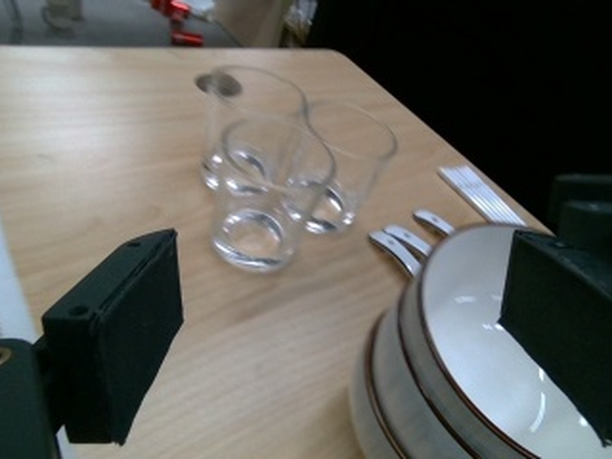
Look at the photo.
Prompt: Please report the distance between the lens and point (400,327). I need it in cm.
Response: Depth: 17.7cm.

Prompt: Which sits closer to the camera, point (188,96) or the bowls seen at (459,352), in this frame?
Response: Going with the bowls seen at (459,352).

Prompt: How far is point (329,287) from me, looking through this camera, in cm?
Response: Depth: 30.7cm.

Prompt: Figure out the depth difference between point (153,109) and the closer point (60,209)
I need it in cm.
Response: Roughly 11.2cm farther from the camera.

